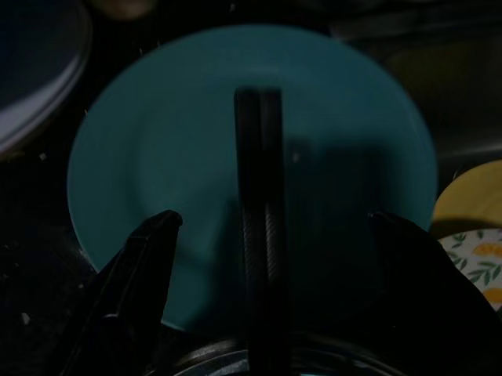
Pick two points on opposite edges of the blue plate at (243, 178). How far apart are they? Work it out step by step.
Physical span ~ 21.4 cm
Edge pixels: (67, 186), (436, 170)
Apparent span = sqrt((436 - 67)**2 + (186 - 170)**2) = 369 px
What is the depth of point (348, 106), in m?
0.21
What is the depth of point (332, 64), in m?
0.22
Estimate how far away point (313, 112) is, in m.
0.22
